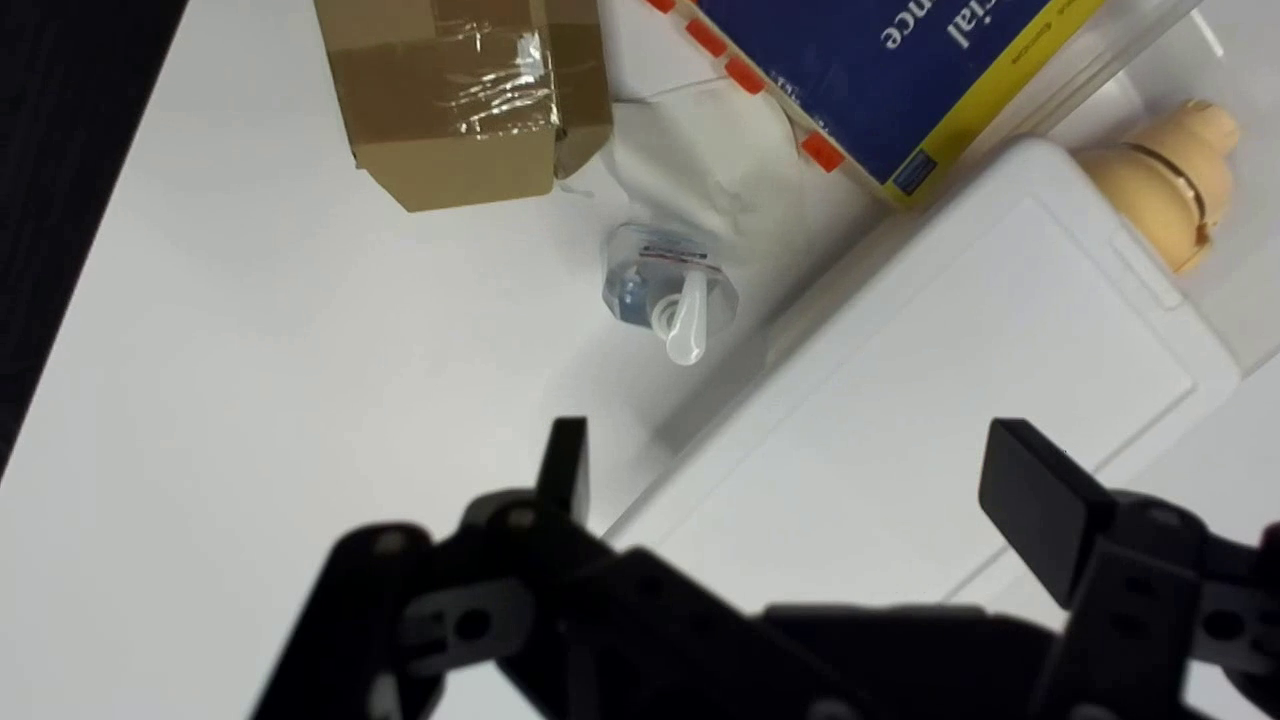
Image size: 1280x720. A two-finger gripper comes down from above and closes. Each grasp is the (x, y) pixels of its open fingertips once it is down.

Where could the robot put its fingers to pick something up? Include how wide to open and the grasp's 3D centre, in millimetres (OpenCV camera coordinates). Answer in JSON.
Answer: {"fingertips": [[663, 362], [696, 247]], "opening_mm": 66, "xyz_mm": [18, -30, 392]}

